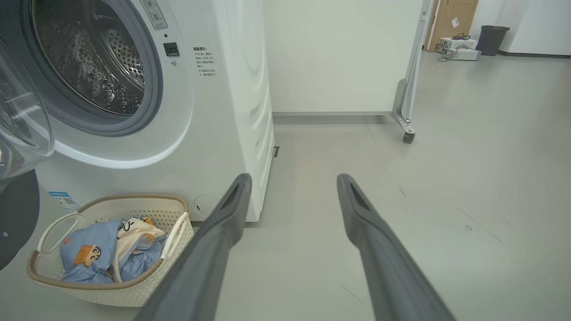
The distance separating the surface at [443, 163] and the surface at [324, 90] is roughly 57.1 centimeters.
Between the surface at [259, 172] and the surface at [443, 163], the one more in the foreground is the surface at [259, 172].
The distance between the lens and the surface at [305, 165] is 87.0 centimeters.
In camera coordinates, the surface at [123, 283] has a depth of 39.3 centimeters.
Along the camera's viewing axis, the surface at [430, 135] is 100.8 centimeters out.
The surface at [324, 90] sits 99.4 centimeters from the camera.
